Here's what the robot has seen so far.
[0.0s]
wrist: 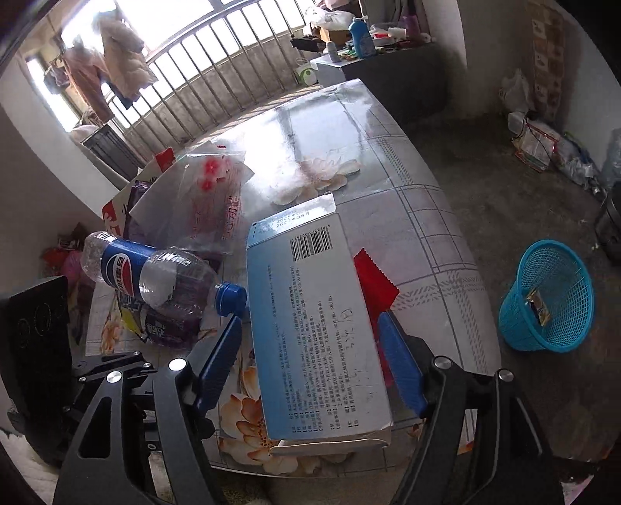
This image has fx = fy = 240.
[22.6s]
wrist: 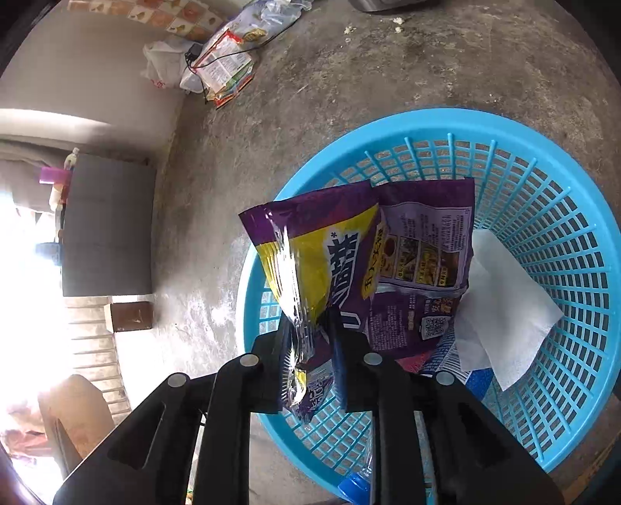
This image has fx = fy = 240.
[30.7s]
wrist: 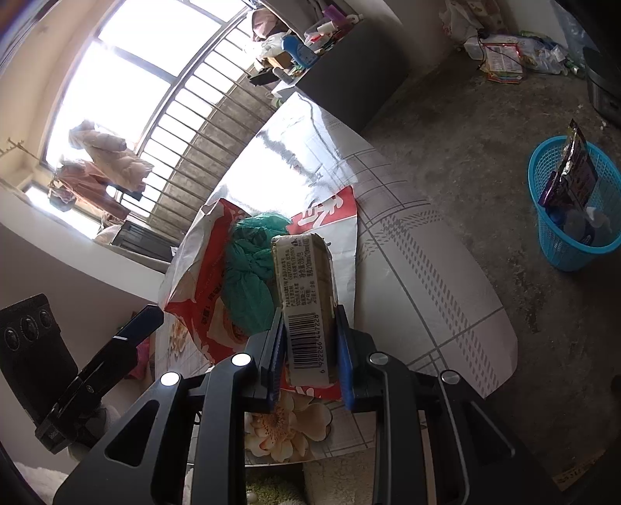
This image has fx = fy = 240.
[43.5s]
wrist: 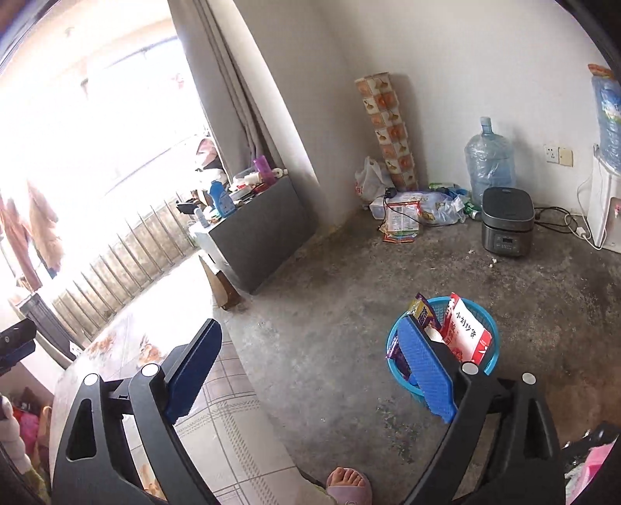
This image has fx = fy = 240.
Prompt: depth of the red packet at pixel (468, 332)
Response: About 40.6cm

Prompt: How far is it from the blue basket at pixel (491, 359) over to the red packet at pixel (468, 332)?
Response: About 8.5cm

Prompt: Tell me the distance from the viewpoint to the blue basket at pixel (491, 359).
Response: About 34.1cm

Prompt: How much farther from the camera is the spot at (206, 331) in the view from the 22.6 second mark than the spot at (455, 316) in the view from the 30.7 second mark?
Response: 47.1cm

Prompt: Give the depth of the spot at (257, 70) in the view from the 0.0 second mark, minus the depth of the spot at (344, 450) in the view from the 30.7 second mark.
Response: 161.9cm

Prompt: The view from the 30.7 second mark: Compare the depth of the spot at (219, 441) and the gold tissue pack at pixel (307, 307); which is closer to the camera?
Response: The spot at (219, 441)

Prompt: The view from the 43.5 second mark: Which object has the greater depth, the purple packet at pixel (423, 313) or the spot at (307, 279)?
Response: The spot at (307, 279)

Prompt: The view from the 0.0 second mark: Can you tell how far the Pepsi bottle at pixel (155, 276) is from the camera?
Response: About 19.0cm

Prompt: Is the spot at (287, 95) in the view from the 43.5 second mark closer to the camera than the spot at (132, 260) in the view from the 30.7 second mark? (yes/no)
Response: Yes

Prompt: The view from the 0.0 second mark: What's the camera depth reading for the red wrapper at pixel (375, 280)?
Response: About 15.1cm

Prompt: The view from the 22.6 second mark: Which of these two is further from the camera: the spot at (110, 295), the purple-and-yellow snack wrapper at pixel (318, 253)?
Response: The spot at (110, 295)

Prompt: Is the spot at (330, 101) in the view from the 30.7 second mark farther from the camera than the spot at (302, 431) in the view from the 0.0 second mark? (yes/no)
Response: Yes

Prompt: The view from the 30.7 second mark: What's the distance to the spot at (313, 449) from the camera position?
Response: About 13.1cm

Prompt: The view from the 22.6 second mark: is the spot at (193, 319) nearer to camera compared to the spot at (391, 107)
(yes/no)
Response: No

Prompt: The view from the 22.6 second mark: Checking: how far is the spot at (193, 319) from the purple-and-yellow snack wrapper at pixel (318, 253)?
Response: About 65.5cm

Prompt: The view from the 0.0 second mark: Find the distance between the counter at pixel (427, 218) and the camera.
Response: About 20.2cm

